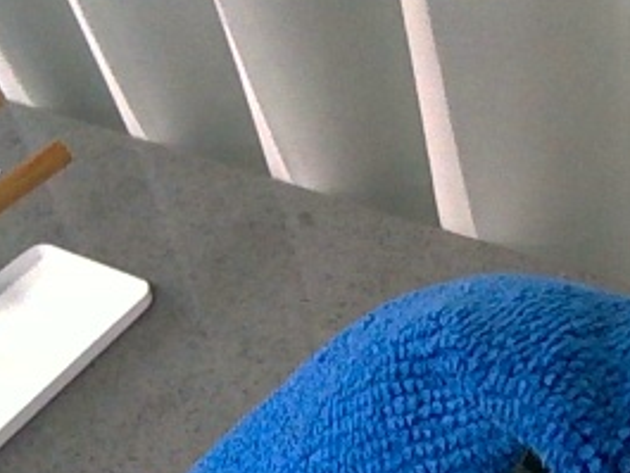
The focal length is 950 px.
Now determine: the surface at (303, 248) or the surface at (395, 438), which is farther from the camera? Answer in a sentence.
Ranking the surface at (303, 248) and the surface at (395, 438) by depth, the farther comes out as the surface at (303, 248).
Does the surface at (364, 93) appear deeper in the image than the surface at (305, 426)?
Yes
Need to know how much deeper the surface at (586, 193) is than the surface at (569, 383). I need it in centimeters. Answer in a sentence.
With the surface at (569, 383) set to zero depth, the surface at (586, 193) sits at 45.1 cm.
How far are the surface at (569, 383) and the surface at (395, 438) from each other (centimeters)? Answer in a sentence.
The distance from the surface at (569, 383) to the surface at (395, 438) is 2.0 cm.
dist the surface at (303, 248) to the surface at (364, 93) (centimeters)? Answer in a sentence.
The direct distance between the surface at (303, 248) and the surface at (364, 93) works out to 10.4 cm.
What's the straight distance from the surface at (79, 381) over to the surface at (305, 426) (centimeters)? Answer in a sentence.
The estimated distance from the surface at (305, 426) to the surface at (79, 381) is 46.4 cm.
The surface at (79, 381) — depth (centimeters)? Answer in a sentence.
From the viewpoint of this photo, the surface at (79, 381) is 55.2 cm away.
